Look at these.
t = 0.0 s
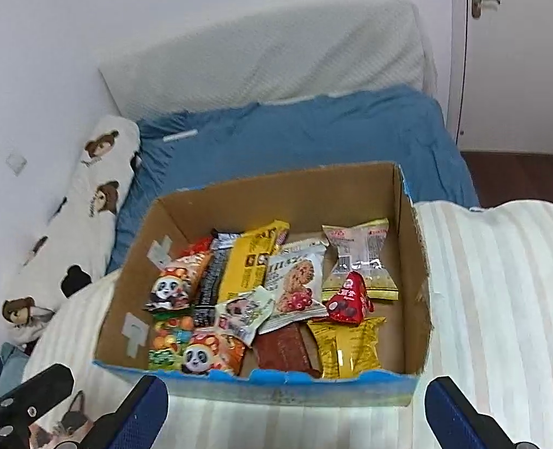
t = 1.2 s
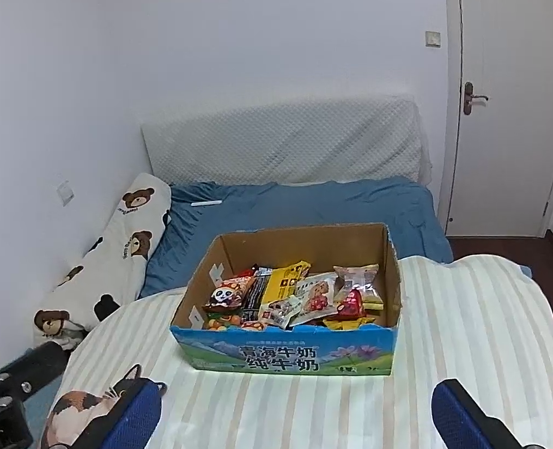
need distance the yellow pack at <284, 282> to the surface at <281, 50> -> Around 1.443m
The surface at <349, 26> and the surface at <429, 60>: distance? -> Around 0.454m
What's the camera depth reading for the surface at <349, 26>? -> Around 1.506m
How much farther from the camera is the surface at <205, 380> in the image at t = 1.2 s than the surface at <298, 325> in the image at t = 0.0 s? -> 0.143m
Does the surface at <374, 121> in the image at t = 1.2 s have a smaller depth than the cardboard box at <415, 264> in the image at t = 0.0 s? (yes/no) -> No
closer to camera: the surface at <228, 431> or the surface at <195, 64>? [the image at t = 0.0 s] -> The surface at <228, 431>
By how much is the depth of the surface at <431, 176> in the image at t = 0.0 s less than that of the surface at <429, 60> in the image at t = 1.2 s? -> 0.536m
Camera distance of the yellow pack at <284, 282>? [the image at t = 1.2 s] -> Around 0.623m
